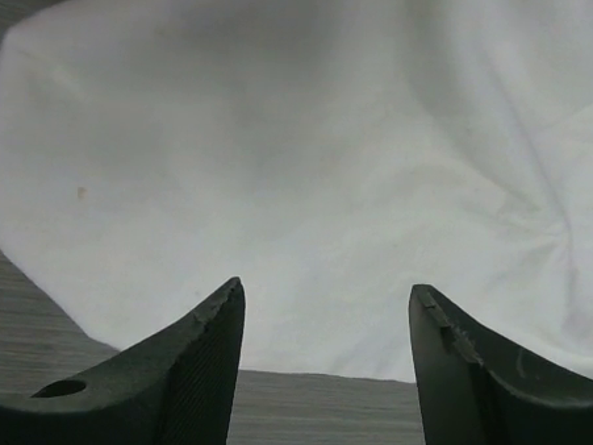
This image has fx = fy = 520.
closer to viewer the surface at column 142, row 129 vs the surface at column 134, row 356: The surface at column 134, row 356
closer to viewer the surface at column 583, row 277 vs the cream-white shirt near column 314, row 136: The cream-white shirt near column 314, row 136
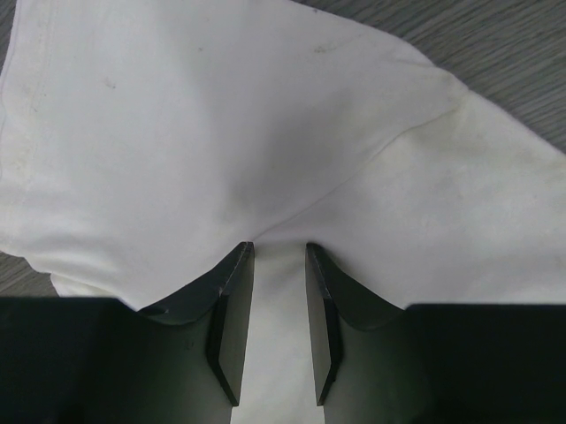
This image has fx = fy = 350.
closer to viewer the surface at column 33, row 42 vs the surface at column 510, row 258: The surface at column 510, row 258
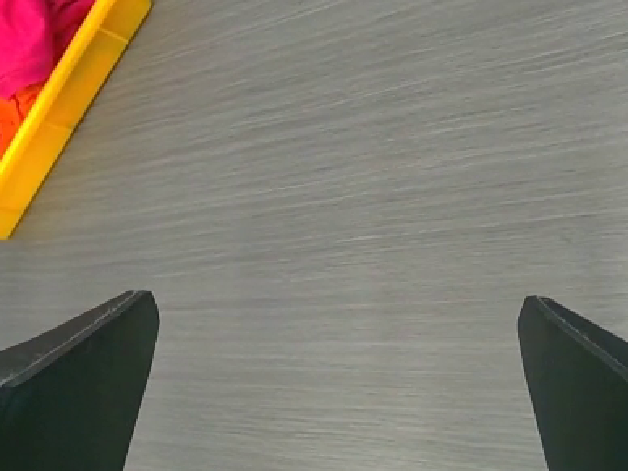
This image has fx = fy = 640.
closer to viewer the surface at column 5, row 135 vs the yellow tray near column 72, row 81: The yellow tray near column 72, row 81
